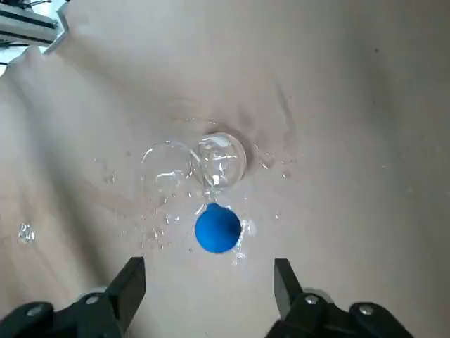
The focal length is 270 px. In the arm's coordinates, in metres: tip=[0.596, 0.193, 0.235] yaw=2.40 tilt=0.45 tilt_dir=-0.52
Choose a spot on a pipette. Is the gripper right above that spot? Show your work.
Pipette: at (218, 227)
Spot straight below the gripper: (235, 239)
Gap right in the image: about -0.012 m
Gap up in the image: about 0.008 m
Image right, in the arm's axes = (cos(yaw), sin(yaw)) = (cos(2.40), sin(2.40)) = (-0.737, 0.675)
Image up, in the arm's axes = (-sin(yaw), cos(yaw)) = (-0.675, -0.737)
Move = gap right * image right + gap up * image up = -0.012 * (-0.737, 0.675) + 0.008 * (-0.675, -0.737) = (0.003, -0.014) m
Target = tip + move = (0.596, 0.193) + (0.003, -0.014) = (0.599, 0.179) m
Distance to move = sqrt(0.003^2 + (-0.014)^2) = 0.014 m
Lined up (within 0.02 m)? 0.014 < 0.02, so yes
